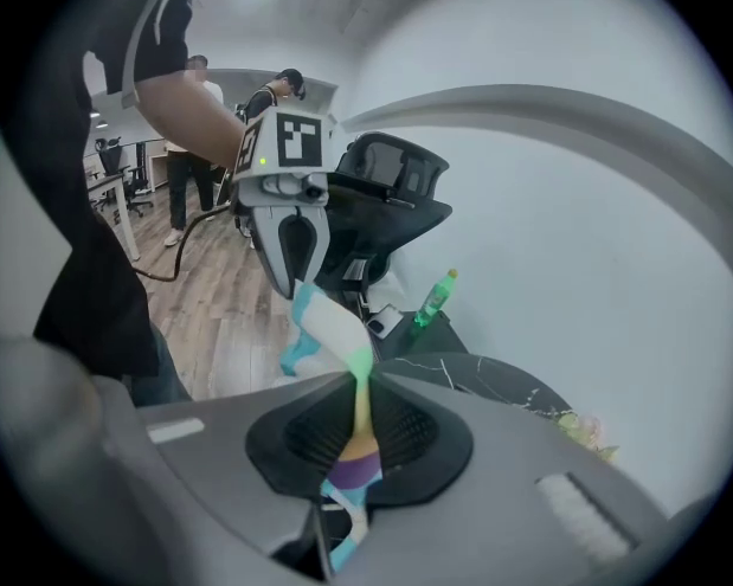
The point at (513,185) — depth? Somewhere near 53.5 centimeters.
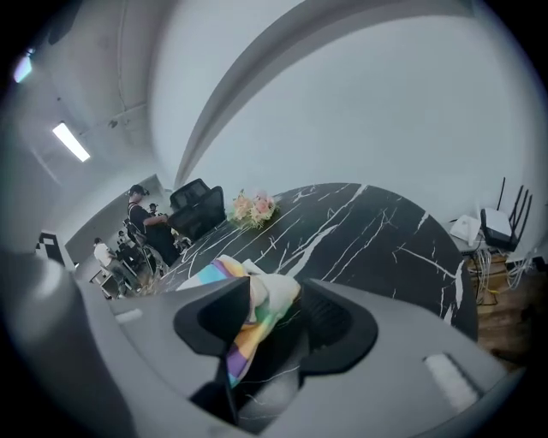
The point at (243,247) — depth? Somewhere near 33.3 centimeters.
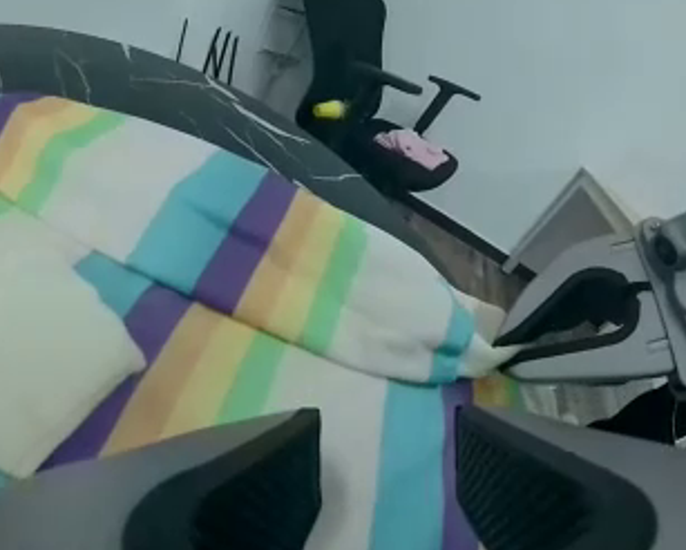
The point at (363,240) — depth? Somewhere near 20.0 centimeters.
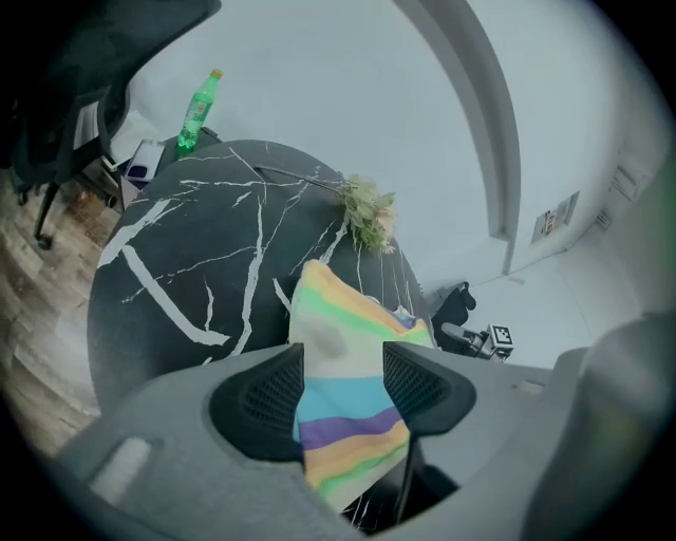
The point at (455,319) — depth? Somewhere near 139.7 centimeters.
